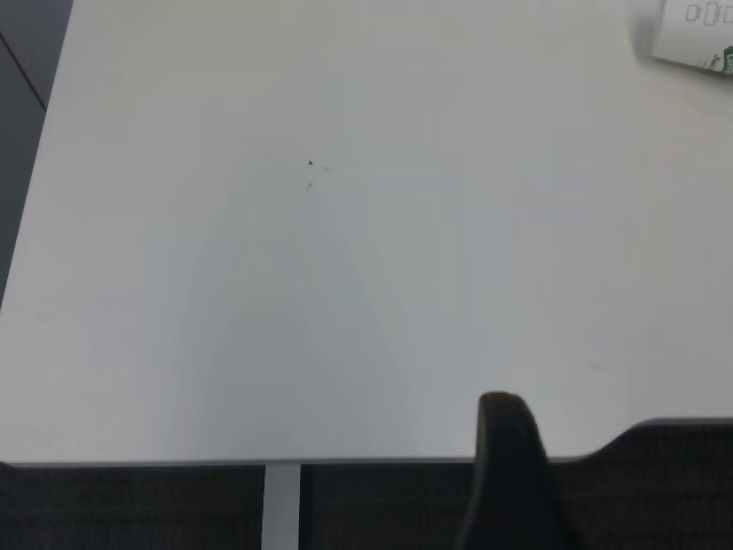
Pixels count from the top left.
How far back from the lens is the dark floor near [138, 504]? Measure in cm. A rough figure will do.
130 cm
Tell me how far into the scene the cup near [700, 34] sits, measured from the camera. Measure in cm. A rough figure will do.
56 cm
The spot at [1, 80] is how far from the camera? Measure in cm. A rough figure will do.
101 cm
Could you work out the distance between the spot at [282, 297] and the cup near [700, 34]? Measure in cm. A rough figure will do.
39 cm
What's the range from the camera to the spot at [542, 69]? Measure in cm. A rough figure will do.
60 cm
